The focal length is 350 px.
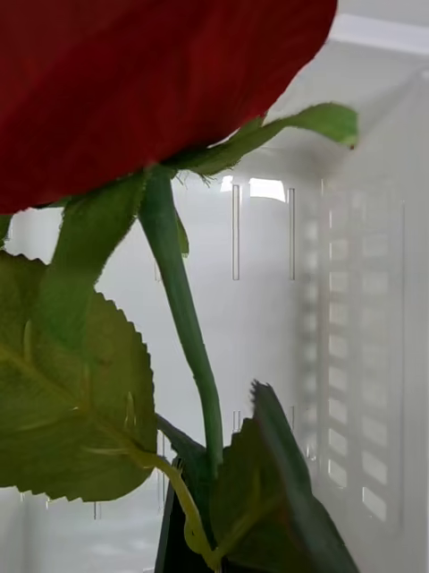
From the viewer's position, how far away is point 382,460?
0.240 m

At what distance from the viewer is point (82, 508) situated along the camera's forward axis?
26.2cm

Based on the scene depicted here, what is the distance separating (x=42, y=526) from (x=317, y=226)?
31.6 centimetres

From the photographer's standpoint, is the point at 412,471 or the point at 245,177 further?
the point at 245,177

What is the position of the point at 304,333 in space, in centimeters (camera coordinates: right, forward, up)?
(7.9, 29.3, -3.8)

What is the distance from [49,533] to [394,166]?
1.170ft

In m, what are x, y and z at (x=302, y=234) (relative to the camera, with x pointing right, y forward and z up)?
(0.077, 0.291, 0.044)

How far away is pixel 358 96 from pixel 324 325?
0.166m

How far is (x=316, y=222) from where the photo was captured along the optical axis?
291 mm

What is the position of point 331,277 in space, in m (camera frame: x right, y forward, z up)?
(0.098, 0.283, 0.008)

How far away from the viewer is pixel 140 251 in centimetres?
27.0

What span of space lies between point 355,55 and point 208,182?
0.422 ft

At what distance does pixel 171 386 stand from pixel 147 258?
101mm

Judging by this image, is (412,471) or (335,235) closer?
(412,471)

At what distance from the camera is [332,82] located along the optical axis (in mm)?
199

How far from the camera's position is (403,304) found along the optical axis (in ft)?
0.718

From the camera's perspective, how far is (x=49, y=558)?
0.263 m

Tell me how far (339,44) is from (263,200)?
12.6cm

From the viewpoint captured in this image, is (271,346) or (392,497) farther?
(271,346)

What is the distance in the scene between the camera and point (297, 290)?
292 millimetres

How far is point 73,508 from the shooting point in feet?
0.858
